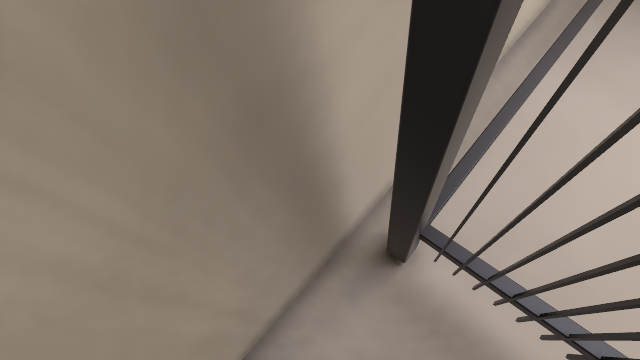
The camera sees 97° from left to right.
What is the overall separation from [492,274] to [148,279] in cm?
34.5

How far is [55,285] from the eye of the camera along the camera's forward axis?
0.466 feet

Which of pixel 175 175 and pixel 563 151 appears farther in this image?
pixel 563 151

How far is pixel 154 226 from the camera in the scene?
168 millimetres

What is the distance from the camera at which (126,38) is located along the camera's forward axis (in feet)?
0.357

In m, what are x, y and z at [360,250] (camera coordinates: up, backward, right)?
(-0.118, -0.475, 0.068)

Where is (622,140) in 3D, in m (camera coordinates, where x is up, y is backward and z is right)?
(0.068, -0.489, 0.519)

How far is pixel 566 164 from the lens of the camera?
48.6 centimetres

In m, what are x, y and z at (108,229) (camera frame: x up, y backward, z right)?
(-0.025, -0.147, -0.109)

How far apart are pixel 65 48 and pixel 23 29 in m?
0.011

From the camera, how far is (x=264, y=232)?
0.880 feet

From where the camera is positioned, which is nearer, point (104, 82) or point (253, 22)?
point (104, 82)

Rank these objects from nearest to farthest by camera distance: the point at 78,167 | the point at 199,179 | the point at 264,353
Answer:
the point at 78,167, the point at 199,179, the point at 264,353

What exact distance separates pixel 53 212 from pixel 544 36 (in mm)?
866

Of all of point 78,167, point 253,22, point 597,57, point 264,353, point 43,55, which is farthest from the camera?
point 597,57

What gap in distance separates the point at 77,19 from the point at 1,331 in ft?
0.486

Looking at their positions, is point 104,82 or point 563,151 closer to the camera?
point 104,82

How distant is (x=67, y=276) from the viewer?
0.144 m

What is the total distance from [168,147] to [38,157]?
0.160 feet

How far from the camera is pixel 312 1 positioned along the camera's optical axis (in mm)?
164

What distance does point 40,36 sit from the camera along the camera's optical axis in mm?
92

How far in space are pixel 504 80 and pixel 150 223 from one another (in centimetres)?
68.7

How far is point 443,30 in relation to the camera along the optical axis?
0.403 ft
